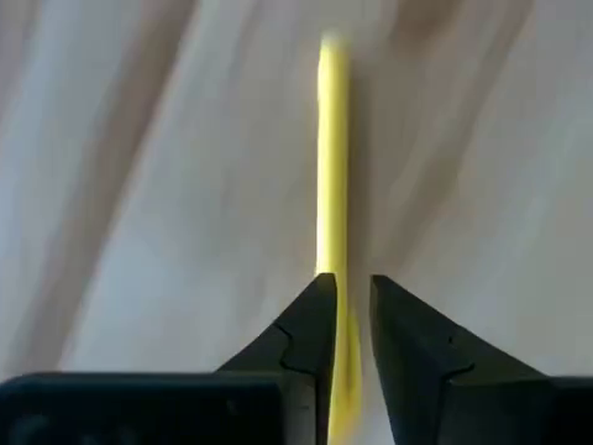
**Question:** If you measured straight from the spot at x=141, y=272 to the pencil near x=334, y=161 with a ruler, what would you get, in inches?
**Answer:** Approx. 3.0 inches

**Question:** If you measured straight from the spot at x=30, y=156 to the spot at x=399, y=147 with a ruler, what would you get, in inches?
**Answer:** Approx. 4.8 inches

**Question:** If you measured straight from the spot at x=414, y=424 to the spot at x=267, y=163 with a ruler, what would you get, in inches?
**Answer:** Approx. 3.6 inches

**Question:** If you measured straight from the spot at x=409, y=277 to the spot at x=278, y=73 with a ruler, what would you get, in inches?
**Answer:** Approx. 3.2 inches

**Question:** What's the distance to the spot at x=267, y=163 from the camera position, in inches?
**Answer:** Approx. 5.3 inches

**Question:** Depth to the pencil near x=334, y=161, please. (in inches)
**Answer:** Approx. 5.1 inches

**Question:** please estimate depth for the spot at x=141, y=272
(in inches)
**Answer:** Approx. 5.6 inches

